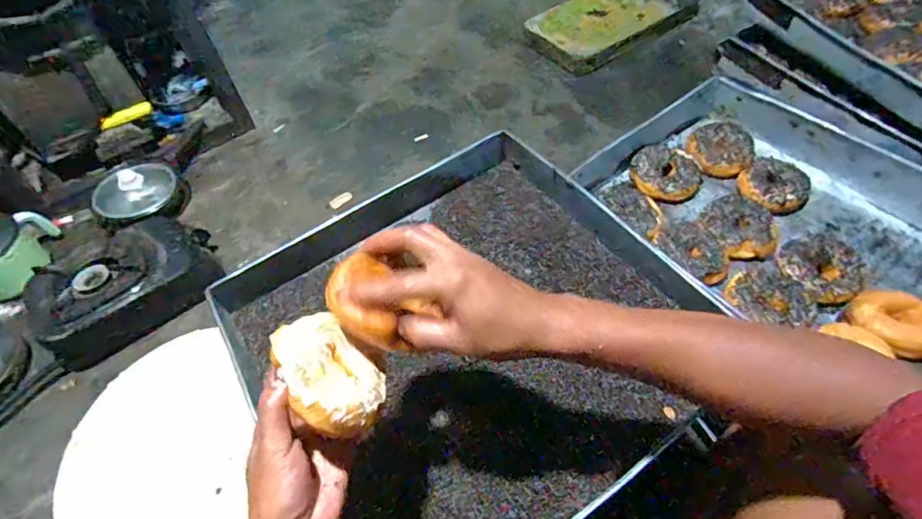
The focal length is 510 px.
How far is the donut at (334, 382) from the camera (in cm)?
37.4
